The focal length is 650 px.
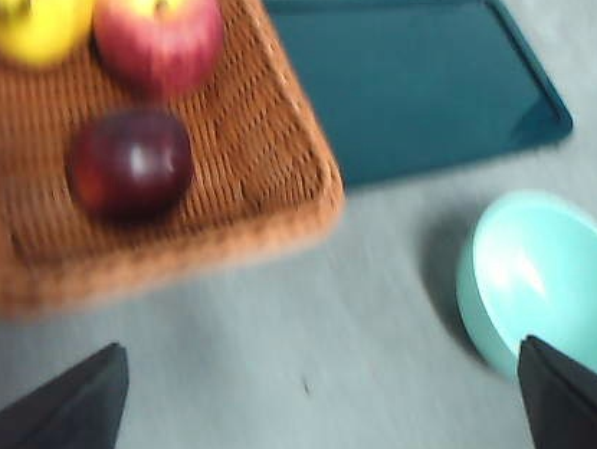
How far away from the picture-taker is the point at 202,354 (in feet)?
1.16

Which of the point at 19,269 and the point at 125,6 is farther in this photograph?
the point at 125,6

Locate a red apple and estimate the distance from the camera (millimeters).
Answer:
[158,23], 349 millimeters

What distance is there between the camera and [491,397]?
0.40 meters

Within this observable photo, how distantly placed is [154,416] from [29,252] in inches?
4.10

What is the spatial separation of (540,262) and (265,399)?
0.22 metres

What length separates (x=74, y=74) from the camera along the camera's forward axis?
393 millimetres

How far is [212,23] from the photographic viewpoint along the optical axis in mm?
363

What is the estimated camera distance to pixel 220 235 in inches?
12.76

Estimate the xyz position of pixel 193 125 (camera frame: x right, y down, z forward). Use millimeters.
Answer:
(-64, -60, 400)

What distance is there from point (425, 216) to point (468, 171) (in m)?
0.06

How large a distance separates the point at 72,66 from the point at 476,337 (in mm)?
289

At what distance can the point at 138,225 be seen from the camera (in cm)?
35.5

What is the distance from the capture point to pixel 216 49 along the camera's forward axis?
0.37 metres

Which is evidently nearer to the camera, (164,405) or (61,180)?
(164,405)

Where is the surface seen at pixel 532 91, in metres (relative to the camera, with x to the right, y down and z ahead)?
(0.198, -0.112, 0.540)

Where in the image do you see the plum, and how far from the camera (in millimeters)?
(130, 163), 322 millimeters

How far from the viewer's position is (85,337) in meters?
0.34

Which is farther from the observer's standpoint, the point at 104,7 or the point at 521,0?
the point at 521,0
